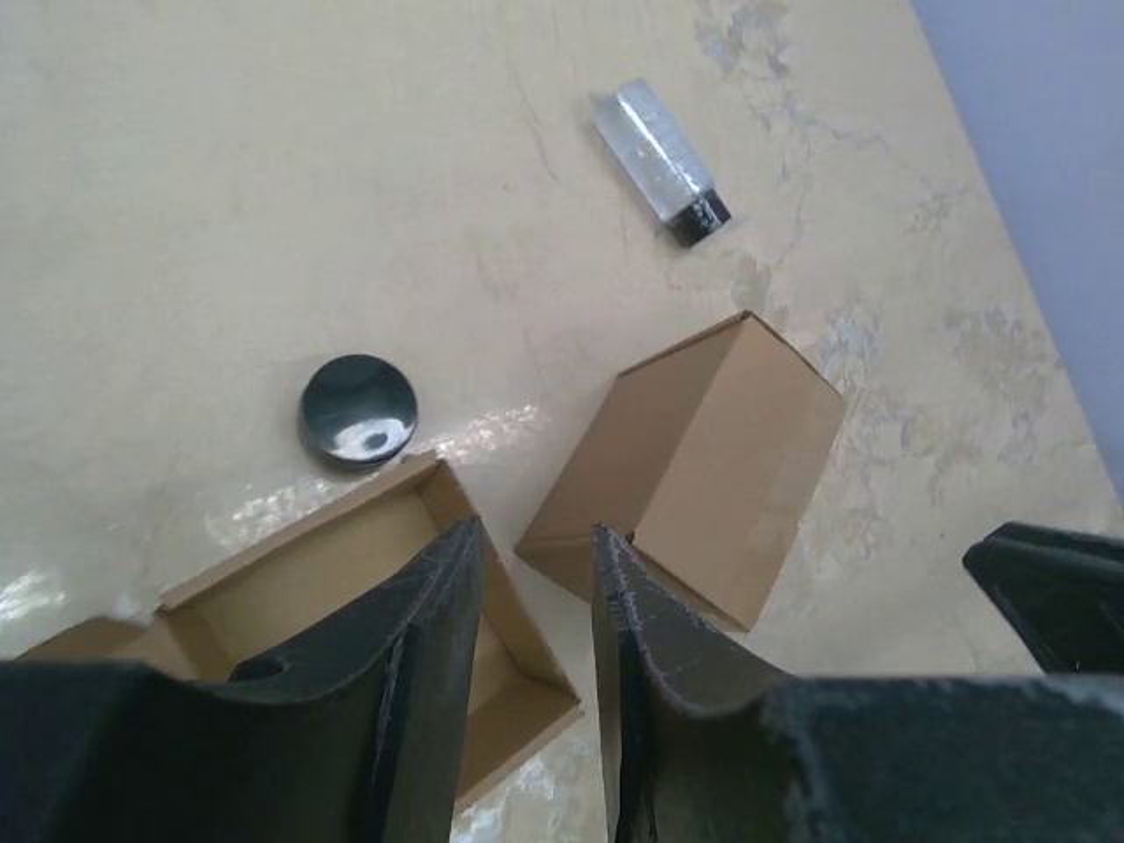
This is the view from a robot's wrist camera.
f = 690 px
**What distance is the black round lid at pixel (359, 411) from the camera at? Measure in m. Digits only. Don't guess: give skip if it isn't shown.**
0.270

